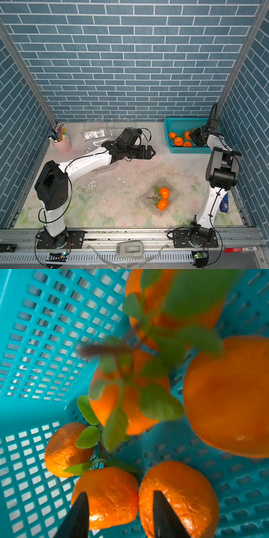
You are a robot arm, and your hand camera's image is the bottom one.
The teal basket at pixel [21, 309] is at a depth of 15 centimetres.
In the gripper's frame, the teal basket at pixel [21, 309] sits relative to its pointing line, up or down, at 8 centimetres up.
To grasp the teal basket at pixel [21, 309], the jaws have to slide left.
